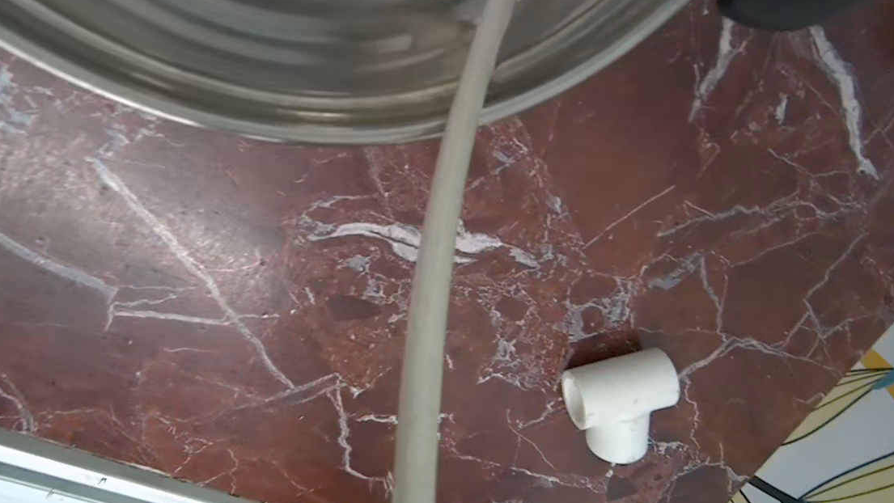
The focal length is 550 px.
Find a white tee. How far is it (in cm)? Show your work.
Location: (622, 400)
Endpoints: (574, 423), (680, 393)
Size in the image = √((680 - 574)² + (423 - 393)²) = 110 px
Physical size ≈ 6.7 cm
Depth = focal length × physical size / size in the image = 550 × 6.7 / 110 = 33.5 cm
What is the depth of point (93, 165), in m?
0.230
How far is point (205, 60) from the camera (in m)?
0.133
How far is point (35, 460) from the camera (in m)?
0.280
